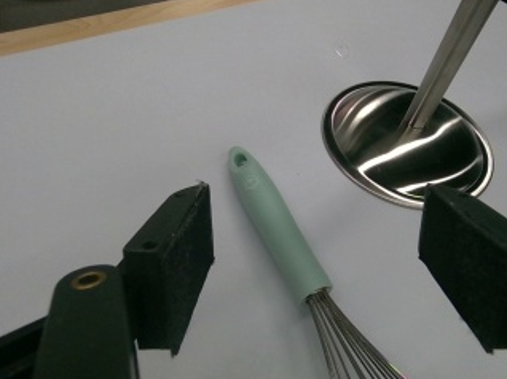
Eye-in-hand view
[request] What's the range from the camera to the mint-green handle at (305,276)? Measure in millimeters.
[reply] approx. 190 mm
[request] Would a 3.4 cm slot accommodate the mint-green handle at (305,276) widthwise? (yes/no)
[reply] yes
